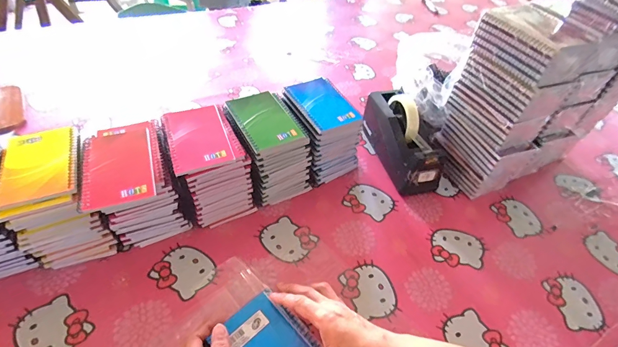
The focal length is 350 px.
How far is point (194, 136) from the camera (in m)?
0.503
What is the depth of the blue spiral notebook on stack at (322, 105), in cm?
59.2
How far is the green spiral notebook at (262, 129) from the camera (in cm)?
54.8
